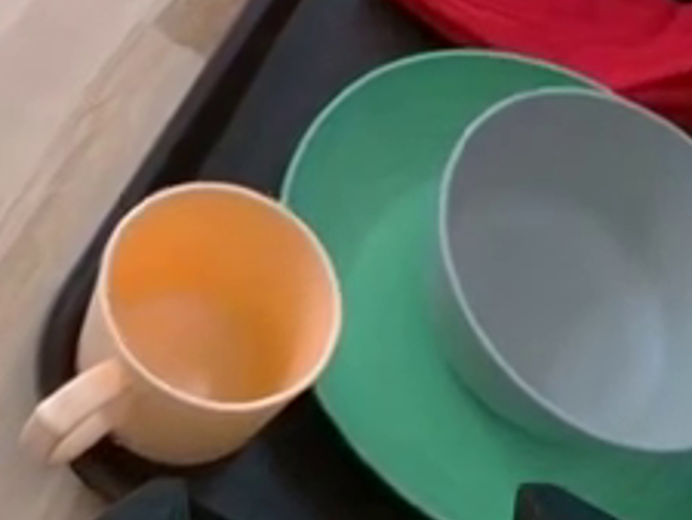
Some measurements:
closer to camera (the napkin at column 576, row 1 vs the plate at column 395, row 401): The plate.
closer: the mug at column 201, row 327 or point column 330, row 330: Point column 330, row 330.
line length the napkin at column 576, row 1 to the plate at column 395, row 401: 28.4 centimeters.
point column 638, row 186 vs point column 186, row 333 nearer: Point column 186, row 333.
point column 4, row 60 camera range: 46.2 centimeters.
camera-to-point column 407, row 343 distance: 46.2 centimeters.
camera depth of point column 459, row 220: 47.4 centimeters.
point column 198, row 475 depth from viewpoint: 40.3 centimeters.
